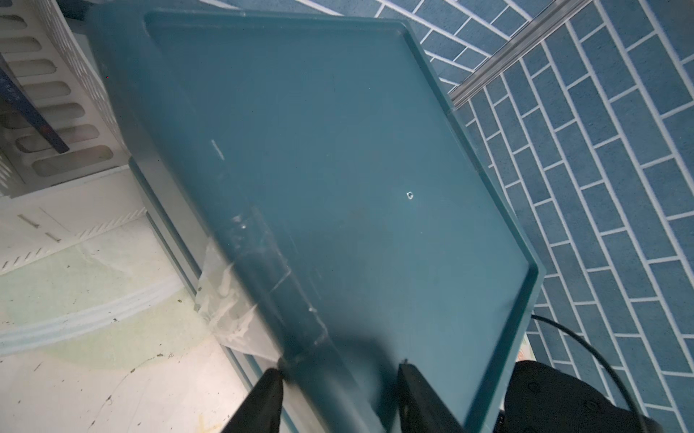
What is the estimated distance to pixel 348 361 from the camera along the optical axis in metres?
0.089

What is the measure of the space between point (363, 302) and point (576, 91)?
0.674m

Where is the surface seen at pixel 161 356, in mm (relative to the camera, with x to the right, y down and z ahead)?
(-171, 116, 230)

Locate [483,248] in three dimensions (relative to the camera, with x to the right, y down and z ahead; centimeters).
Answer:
(9.3, 1.4, 15.9)

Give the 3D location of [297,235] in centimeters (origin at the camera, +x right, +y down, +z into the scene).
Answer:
(-1.7, 0.3, 9.2)

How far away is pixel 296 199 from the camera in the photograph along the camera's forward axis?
97 millimetres

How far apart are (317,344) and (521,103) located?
72.3 cm

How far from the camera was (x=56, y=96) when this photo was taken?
9.50 inches

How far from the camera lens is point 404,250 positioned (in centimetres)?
12.1

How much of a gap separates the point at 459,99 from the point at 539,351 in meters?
0.652

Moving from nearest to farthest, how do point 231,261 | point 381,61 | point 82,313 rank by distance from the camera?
point 231,261, point 381,61, point 82,313

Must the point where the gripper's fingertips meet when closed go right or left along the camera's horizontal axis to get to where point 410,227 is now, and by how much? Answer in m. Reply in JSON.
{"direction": "right", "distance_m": 0.036}

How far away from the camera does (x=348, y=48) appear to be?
142 millimetres

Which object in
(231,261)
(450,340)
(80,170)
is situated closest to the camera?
(231,261)

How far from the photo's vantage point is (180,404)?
0.228 metres

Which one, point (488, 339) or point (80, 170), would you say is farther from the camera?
point (80, 170)

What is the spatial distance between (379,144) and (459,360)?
11.2 cm

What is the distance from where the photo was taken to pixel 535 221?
58.2cm

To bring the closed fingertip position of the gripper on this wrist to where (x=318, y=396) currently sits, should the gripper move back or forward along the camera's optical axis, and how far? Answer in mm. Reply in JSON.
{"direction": "back", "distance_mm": 22}

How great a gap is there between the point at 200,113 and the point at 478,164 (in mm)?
180

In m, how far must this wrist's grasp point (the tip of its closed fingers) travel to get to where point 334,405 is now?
0.022

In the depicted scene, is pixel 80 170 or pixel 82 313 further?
pixel 80 170

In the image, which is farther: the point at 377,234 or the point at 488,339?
the point at 488,339

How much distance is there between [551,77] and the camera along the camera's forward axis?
0.519 m

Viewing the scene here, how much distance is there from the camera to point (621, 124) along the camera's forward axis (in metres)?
0.452

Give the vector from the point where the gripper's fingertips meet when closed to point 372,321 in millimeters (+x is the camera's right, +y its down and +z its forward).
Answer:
(13, -14, 4)

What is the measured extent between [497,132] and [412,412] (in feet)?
2.361
